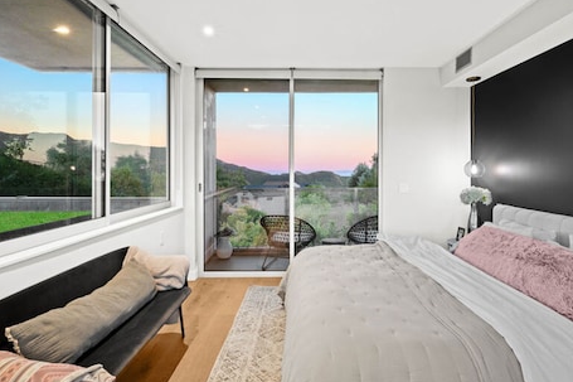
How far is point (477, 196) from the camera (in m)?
3.61
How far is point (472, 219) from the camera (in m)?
3.73
